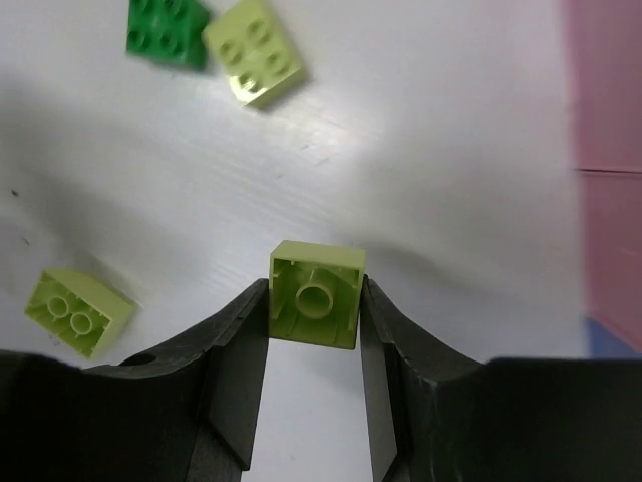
The spot at pixel (431,158) has a depth from the camera of 19.4 cm.
Of the spot at pixel (105,92) and the lime lego at (315,309), the one in front from the camera's view is the lime lego at (315,309).
The range offset of the spot at pixel (147,281) beyond the spot at pixel (278,314) is 9.1 cm.
Comparing the spot at pixel (28,59) with the spot at pixel (412,377), the object at greater depth is the spot at pixel (28,59).
The depth at the spot at pixel (605,62) is 17.6 cm.
The estimated distance from the lime lego at (315,309) to the spot at pixel (278,314) is 1.3 cm.
The spot at pixel (28,59) lies at a distance from the spot at pixel (431,158) of about 22.2 cm.
